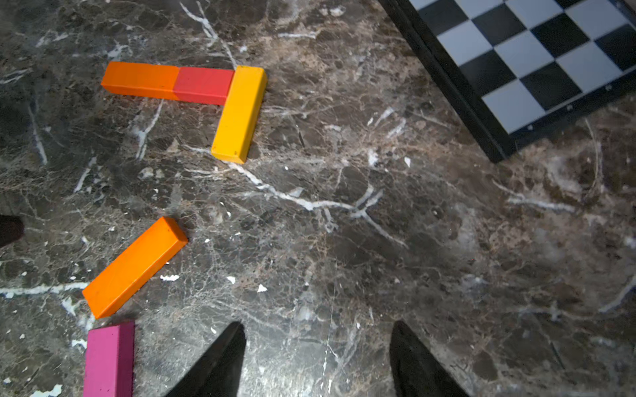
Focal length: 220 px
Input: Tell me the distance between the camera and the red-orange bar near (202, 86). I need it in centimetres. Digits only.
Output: 22.4
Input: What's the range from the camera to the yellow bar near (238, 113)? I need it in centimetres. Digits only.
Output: 21.3
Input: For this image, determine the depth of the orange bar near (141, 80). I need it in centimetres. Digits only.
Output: 23.5
